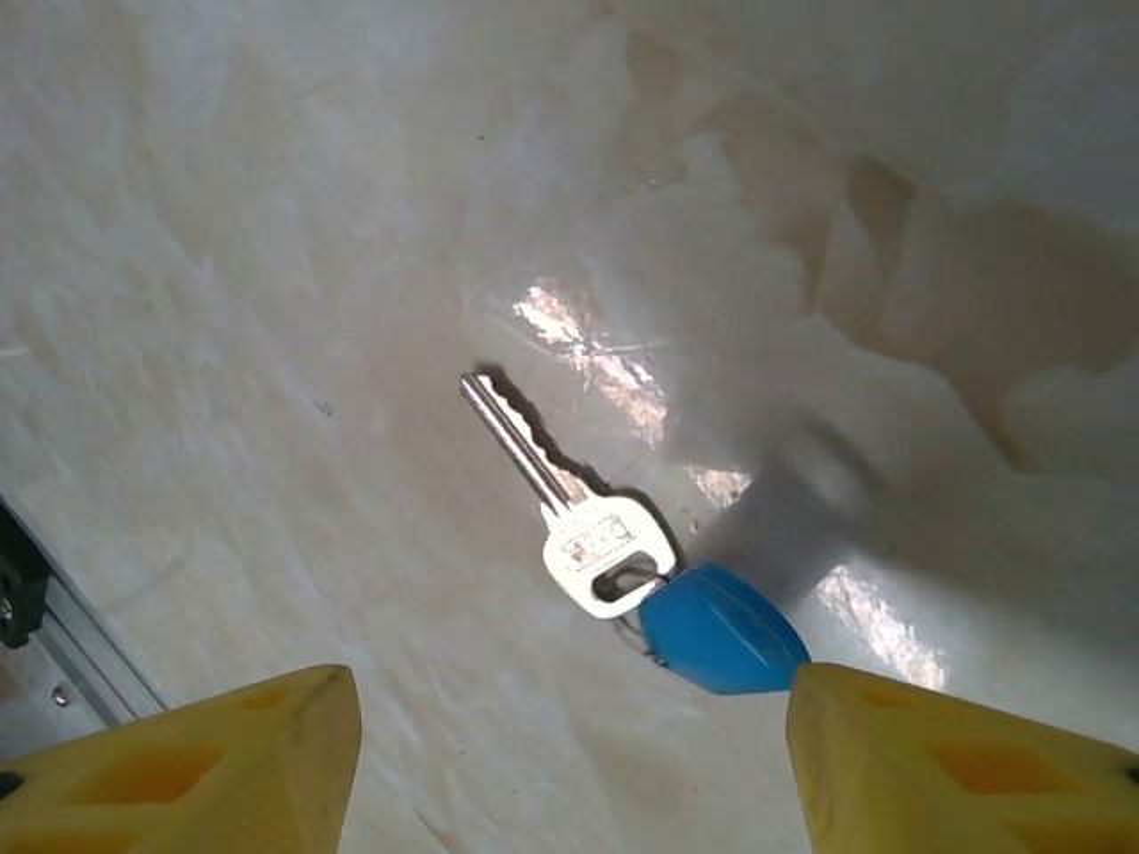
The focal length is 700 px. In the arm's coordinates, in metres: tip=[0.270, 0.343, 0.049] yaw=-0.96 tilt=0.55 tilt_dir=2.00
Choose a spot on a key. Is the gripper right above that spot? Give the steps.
Key: pixel (597, 534)
Where the gripper would land: (664, 594)
Error right in the image ≈ -0.018 m
Error up in the image ≈ 0.003 m
Image right, in the arm's axes = (cos(yaw), sin(yaw)) = (cos(-0.96), sin(-0.96)) = (0.574, -0.819)
Image up, in the arm's axes = (-sin(yaw), cos(yaw)) = (0.819, 0.574)
Move = error right · image right + error up · image up = -0.018 · (0.574, -0.819) + 0.003 · (0.819, 0.574) = (-0.008, 0.016) m
Target = tip + move = (0.270, 0.343) + (-0.008, 0.016) = (0.262, 0.359) m
Length of the move = √((-0.008)² + 0.016²) = 0.018 m
Lined up (within 0.02 m)? 0.018 < 0.02, so yes
